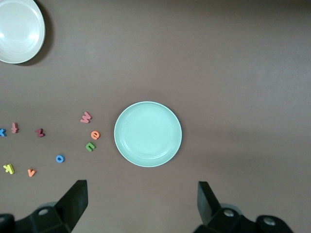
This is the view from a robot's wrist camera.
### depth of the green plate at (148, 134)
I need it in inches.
About 22.5 in

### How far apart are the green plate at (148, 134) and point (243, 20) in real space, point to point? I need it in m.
About 0.414 m

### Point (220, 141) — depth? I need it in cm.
About 56.7 cm

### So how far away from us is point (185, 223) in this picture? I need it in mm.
About 620 mm

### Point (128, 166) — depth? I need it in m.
About 0.598 m

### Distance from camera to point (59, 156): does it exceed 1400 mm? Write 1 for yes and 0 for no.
0

